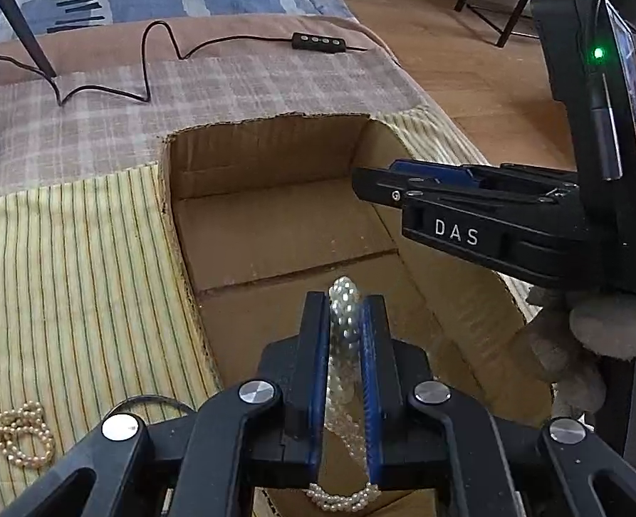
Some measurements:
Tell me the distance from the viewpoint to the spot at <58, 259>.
About 26 cm.
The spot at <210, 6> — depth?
About 54 cm.
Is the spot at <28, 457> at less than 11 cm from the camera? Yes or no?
No.
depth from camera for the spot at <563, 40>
About 11 cm.
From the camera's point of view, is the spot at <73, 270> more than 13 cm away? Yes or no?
Yes.
